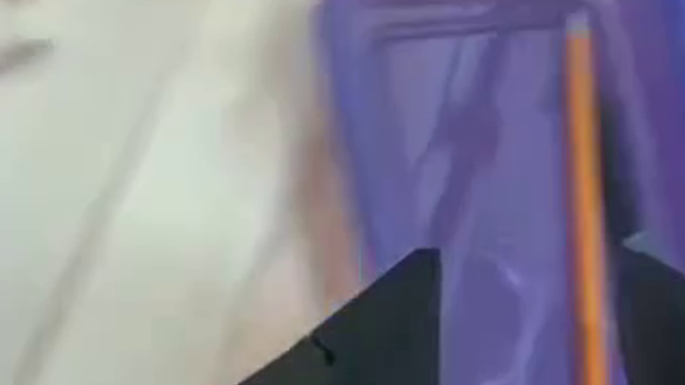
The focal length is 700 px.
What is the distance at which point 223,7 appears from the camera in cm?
23.8

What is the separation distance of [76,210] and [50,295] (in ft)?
0.080

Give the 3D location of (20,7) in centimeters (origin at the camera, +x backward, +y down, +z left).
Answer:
(-22.2, -5.5, 9.3)

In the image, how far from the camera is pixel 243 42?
23.8 cm

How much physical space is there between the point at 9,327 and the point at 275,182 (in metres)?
0.083

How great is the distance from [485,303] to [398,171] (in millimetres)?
56

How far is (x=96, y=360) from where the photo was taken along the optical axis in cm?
21.7

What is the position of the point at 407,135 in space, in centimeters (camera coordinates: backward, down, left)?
(-24.8, -2.0, -2.4)

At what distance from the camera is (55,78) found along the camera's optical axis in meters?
0.222

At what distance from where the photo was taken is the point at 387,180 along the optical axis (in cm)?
24.4

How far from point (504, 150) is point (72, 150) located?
14.3cm

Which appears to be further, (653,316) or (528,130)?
(528,130)

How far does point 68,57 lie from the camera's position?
22.4cm

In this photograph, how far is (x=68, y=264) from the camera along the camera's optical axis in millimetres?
217

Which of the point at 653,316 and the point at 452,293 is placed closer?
the point at 653,316

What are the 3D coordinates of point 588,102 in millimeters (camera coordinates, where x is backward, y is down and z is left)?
(-263, -35, -97)

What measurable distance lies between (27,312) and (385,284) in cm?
15.3

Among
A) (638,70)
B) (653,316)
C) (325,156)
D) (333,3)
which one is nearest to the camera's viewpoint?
(653,316)

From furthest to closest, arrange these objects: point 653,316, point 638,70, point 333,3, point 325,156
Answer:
point 638,70, point 325,156, point 333,3, point 653,316

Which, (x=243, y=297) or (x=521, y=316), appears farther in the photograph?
(x=521, y=316)

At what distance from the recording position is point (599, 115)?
263 millimetres

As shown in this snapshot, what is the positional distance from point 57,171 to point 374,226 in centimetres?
9.6

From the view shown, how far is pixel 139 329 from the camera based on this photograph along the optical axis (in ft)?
0.722
